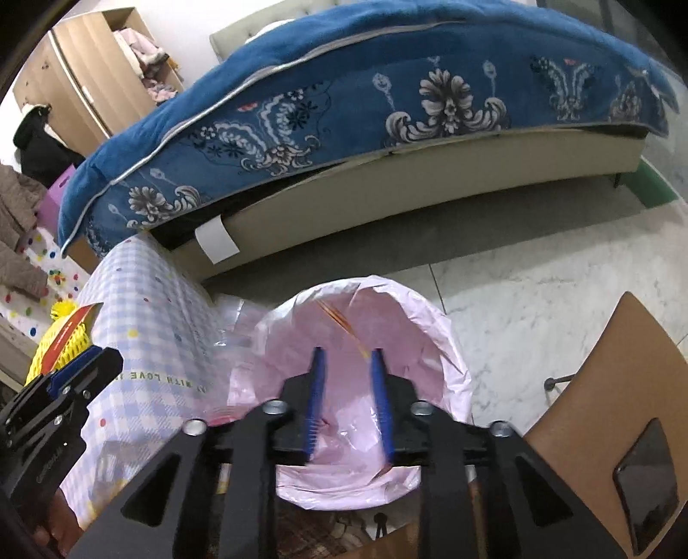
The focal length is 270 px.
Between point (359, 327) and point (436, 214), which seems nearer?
point (359, 327)

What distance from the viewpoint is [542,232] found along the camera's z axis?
1.888 ft

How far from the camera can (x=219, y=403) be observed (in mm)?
290

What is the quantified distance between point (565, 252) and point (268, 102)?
2.453ft

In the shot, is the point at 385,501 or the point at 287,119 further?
the point at 287,119

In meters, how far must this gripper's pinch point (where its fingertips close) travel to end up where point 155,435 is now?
0.20

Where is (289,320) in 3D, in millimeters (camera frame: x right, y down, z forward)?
(-75, 37, 335)

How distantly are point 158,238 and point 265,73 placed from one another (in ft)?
1.50

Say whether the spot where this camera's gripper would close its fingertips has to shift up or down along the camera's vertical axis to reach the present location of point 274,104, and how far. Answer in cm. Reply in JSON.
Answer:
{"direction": "up", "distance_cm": 32.1}

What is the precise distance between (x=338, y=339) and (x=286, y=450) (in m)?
0.33

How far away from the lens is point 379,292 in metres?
0.31

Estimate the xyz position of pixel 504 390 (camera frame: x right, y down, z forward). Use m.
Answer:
(0.306, 0.191, 0.427)

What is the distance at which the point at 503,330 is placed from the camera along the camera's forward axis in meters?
0.49

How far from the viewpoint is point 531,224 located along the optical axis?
0.60 m

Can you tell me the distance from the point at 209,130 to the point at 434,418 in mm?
470

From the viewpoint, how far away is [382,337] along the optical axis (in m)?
0.38

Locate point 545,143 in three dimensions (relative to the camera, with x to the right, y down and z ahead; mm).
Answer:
(447, -336, 403)

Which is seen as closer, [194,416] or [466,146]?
[194,416]

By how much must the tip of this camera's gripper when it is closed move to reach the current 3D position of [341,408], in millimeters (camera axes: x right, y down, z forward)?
(-10, 140, 248)

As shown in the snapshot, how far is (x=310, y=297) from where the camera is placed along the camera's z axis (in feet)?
1.10

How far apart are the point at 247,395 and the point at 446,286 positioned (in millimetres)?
485

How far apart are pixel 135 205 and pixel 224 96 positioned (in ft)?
1.03

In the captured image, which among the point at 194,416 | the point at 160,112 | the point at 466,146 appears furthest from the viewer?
the point at 466,146

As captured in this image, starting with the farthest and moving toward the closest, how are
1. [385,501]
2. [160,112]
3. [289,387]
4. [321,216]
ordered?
[321,216] → [160,112] → [385,501] → [289,387]

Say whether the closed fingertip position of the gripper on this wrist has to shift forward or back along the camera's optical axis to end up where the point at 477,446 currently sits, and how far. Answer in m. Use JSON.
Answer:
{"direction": "back", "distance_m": 0.073}

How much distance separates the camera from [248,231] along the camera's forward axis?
0.55 metres

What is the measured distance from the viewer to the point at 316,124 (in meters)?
0.36
